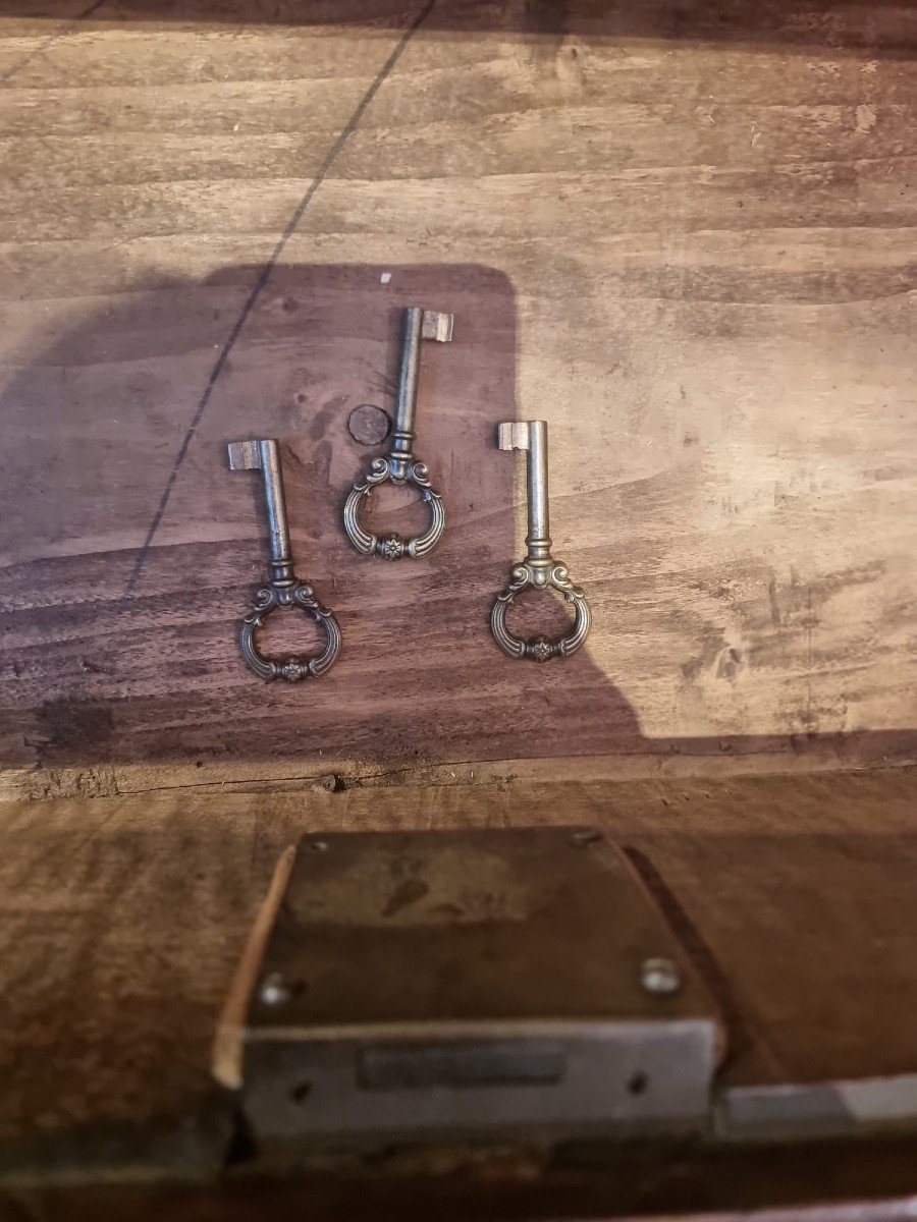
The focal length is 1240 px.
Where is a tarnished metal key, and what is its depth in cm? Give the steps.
Location: (402, 451)
Opposite edges: (385, 558), (427, 310)
Apparent size = sqrt((427 - 385)^2 + (558 - 310)^2) = 252 px
True size ≈ 7.4 cm
Depth = focal length * true size / apparent size = 1240 * 7.4 / 252 = 36.4 cm
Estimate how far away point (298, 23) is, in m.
0.352
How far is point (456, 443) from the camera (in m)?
0.368
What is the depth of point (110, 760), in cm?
36.8
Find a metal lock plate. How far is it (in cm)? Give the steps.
Location: (472, 992)
Opposite edges: (249, 989), (710, 1000)
Apparent size = sqrt((710 - 249)^2 + (1000 - 989)^2) = 461 px
True size ≈ 8.8 cm
Depth = focal length * true size / apparent size = 1240 * 8.8 / 461 = 23.7 cm
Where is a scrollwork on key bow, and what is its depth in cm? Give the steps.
Location: (289, 664)
Opposite edges: (267, 586), (308, 677)
Apparent size = sqrt((308 - 267)^2 + (677 - 586)^2) = 100 px
True size ≈ 3.0 cm
Depth = focal length * true size / apparent size = 1240 * 3.0 / 100 = 37.2 cm
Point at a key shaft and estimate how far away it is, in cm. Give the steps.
Location: (533, 481)
Opposite edges: (524, 421), (544, 561)
Apparent size = sqrt((544 - 524)^2 + (561 - 421)^2) = 141 px
True size ≈ 4.2 cm
Depth = focal length * true size / apparent size = 1240 * 4.2 / 141 = 36.9 cm
